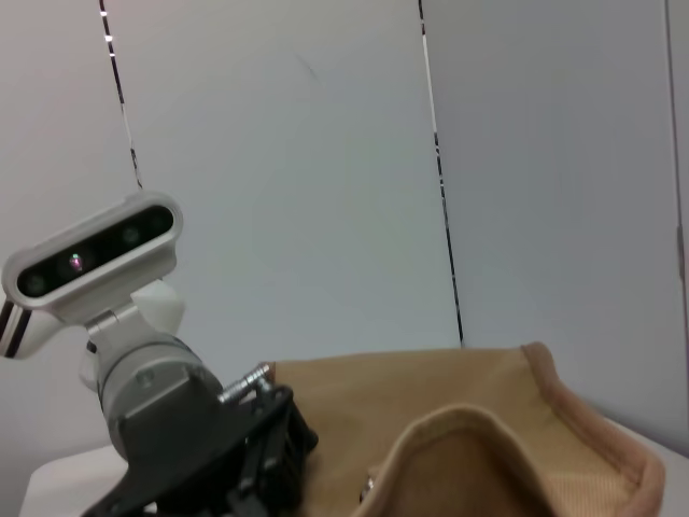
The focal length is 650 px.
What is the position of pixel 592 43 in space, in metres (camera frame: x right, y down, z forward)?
(0.230, -0.207, 0.630)

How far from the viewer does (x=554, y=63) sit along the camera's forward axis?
26.82 inches

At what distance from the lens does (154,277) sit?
35.6cm

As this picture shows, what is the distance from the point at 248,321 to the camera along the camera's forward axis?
863mm

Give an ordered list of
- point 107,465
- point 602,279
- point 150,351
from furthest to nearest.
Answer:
point 107,465 > point 602,279 > point 150,351

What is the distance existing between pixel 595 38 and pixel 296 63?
0.37 metres

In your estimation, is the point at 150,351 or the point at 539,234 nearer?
the point at 150,351

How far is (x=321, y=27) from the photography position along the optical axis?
83.8 cm

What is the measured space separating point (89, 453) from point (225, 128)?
17.69 inches

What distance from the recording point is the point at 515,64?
0.74 metres

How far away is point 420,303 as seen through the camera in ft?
3.09

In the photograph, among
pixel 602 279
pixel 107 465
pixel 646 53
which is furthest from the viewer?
pixel 107 465

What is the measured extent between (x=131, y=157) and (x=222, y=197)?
0.12 m

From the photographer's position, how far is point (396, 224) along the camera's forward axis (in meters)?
0.91

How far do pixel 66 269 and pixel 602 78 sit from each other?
52.0 centimetres

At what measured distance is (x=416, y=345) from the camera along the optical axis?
0.95 metres

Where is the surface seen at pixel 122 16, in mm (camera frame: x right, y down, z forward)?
(-265, -281, 760)

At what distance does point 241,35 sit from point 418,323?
458 mm

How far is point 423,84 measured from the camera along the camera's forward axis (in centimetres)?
89.4

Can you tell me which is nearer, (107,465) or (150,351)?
(150,351)

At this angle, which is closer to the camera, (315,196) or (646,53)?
(646,53)

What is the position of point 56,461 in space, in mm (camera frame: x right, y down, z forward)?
(-373, 254, 831)

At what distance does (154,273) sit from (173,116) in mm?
488
